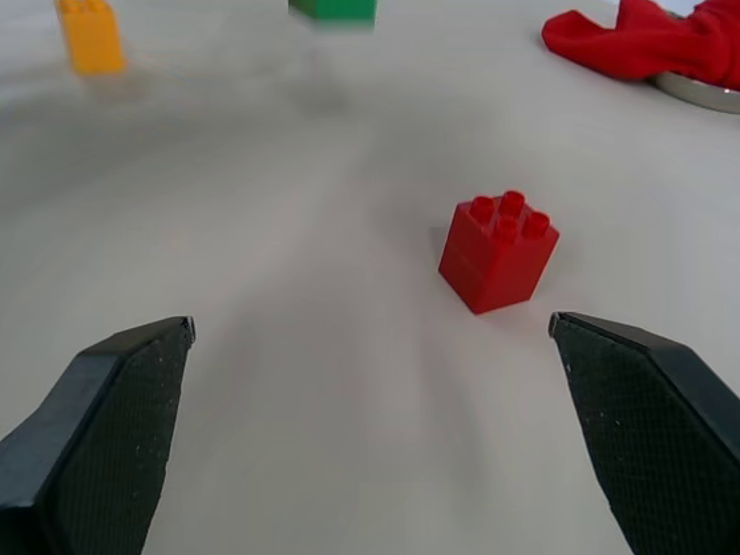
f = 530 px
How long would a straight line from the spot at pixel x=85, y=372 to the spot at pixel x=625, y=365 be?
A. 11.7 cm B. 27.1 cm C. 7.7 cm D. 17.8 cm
C.
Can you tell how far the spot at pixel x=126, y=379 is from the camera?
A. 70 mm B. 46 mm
A.
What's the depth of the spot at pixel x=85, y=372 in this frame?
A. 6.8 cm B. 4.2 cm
A.
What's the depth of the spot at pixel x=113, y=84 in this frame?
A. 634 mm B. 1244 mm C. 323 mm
C.
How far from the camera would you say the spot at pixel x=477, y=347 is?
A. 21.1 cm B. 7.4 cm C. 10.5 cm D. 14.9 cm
A.
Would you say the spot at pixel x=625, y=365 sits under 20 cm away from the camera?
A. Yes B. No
A.
